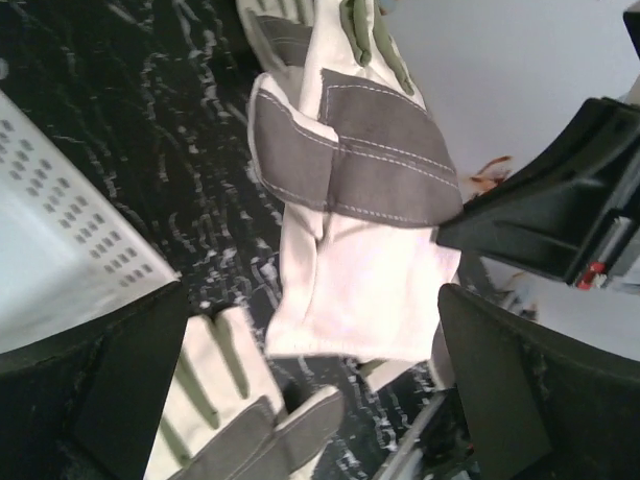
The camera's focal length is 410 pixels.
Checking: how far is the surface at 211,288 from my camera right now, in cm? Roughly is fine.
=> 38 centimeters
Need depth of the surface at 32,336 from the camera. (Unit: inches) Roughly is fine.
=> 11 inches
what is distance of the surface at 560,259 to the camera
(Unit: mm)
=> 246 millimeters
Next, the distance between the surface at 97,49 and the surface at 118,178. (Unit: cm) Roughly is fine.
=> 13 centimeters
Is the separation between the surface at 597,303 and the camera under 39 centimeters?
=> no
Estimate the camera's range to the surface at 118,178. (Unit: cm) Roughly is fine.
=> 35 centimeters
